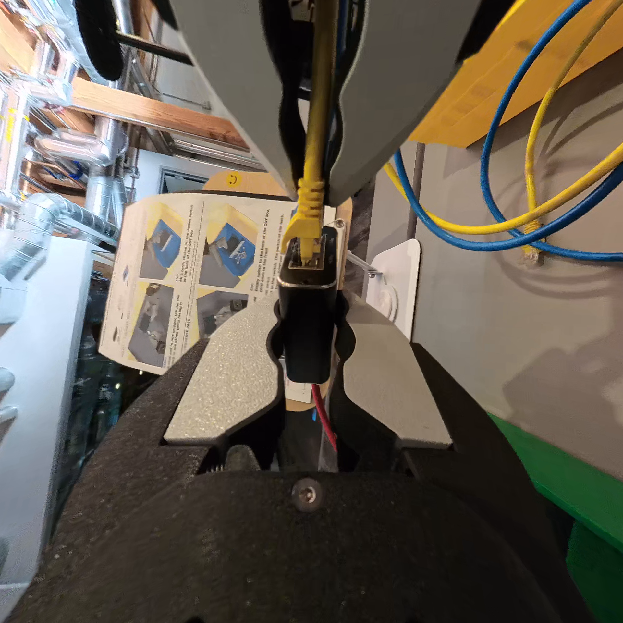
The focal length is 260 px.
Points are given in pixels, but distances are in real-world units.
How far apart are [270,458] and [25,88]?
3285 millimetres

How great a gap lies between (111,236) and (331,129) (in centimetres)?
350.5

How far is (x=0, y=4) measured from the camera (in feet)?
6.201

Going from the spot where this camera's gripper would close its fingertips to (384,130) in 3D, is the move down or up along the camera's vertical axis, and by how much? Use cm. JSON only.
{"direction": "up", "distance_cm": 4.0}

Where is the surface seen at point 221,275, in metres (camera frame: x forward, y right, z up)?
(0.389, -0.134, 0.053)

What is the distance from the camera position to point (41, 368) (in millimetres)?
2225

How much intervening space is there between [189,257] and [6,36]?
10.282ft

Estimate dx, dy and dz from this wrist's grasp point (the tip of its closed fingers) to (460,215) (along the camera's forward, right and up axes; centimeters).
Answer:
(19.0, 19.2, 11.4)

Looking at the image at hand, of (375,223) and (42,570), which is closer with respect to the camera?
(42,570)

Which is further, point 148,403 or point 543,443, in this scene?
point 543,443

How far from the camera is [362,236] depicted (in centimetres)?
246.1

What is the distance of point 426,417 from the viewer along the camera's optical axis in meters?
0.068

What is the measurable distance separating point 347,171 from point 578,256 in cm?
21.7

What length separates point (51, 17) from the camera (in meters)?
1.875

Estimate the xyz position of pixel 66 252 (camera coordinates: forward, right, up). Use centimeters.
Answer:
(228.0, -213.8, 51.7)

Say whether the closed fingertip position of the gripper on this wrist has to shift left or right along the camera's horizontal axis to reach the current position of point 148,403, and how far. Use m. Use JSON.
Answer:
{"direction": "left", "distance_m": 0.042}

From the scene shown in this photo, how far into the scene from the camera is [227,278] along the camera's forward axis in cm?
38.8

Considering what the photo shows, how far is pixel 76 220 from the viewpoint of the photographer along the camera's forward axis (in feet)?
7.740

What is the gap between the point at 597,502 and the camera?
0.407 feet

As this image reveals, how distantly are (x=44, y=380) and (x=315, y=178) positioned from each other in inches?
125.71

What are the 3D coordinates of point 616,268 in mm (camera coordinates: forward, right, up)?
(183, 214, 30)

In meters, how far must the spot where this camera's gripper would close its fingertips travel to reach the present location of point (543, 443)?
0.220

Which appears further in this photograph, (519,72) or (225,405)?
(519,72)

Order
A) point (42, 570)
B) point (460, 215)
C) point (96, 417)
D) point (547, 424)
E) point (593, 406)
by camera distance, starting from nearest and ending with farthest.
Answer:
1. point (42, 570)
2. point (593, 406)
3. point (547, 424)
4. point (460, 215)
5. point (96, 417)

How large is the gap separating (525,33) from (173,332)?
1.569 ft

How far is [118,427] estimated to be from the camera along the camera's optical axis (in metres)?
0.064

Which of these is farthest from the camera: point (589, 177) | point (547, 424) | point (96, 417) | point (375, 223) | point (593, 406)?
point (96, 417)
